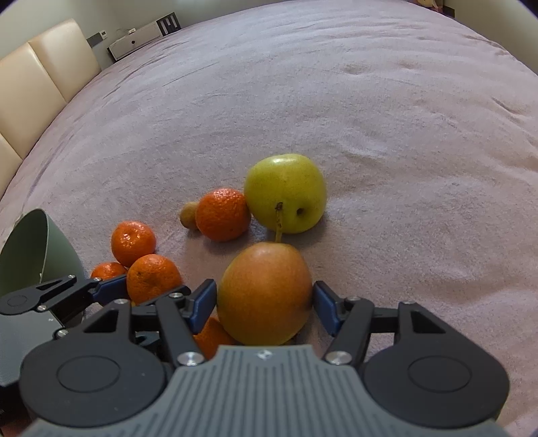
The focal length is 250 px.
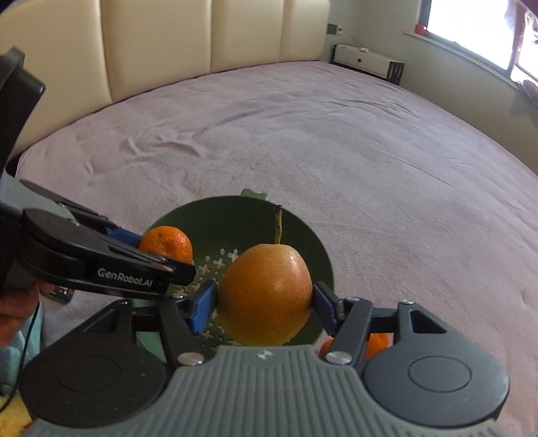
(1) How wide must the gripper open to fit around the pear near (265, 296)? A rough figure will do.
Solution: 0.05 metres.
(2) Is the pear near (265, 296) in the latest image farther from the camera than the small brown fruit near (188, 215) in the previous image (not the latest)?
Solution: No.
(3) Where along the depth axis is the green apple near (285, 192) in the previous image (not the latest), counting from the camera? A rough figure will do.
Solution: 0.17 metres.
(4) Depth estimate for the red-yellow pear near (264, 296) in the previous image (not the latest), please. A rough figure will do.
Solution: 0.12 metres.
